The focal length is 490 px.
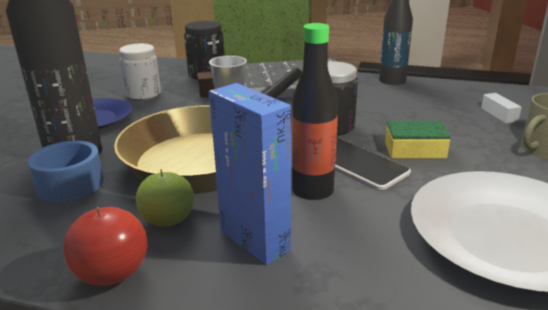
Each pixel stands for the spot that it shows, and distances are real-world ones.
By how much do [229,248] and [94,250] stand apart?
0.516 ft

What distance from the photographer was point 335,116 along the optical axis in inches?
25.05

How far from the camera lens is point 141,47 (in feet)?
3.284

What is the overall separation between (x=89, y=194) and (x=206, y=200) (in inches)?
6.60

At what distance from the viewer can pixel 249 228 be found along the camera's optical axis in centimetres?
56.5

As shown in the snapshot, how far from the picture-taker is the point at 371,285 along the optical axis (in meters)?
0.531

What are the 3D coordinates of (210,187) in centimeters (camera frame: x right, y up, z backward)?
(-8.9, -4.5, -69.1)

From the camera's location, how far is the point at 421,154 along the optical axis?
0.771 m

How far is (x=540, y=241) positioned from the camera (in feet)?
1.911

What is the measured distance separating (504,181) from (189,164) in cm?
45.8

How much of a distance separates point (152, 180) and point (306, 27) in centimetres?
26.4

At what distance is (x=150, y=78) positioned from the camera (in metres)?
0.998

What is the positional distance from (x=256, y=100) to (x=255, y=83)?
1.680 ft

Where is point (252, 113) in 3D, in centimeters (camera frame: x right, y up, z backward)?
(-2.1, 4.1, -48.5)

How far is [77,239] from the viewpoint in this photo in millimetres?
503

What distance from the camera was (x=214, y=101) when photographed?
1.747 feet

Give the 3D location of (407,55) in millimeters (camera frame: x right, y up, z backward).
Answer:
(286, 213, -1050)
